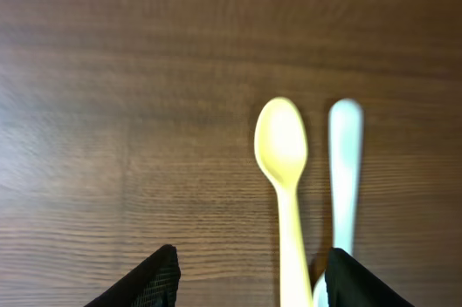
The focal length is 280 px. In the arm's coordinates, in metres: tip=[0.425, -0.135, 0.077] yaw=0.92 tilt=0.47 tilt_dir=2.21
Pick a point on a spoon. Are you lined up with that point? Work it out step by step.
Spoon: pixel (280, 136)
Where the gripper would land: (232, 212)
Error right in the picture ~ 0.028 m
Error up in the picture ~ 0.049 m
Picture right, in the arm's axes = (cos(yaw), sin(yaw)) = (cos(0.92), sin(0.92)) = (0.606, 0.796)
Picture up, in the arm's axes = (-sin(yaw), cos(yaw)) = (-0.796, 0.606)
Move = error right * picture right + error up * picture up = 0.028 * (0.606, 0.796) + 0.049 * (-0.796, 0.606) = (-0.022, 0.052) m
Goal = tip + move = (0.425, -0.135) + (-0.022, 0.052) = (0.403, -0.083) m
Distance to move = sqrt((-0.022)**2 + 0.052**2) = 0.056 m
Lined up (within 0.02 m)? 0.056 >= 0.02, so no
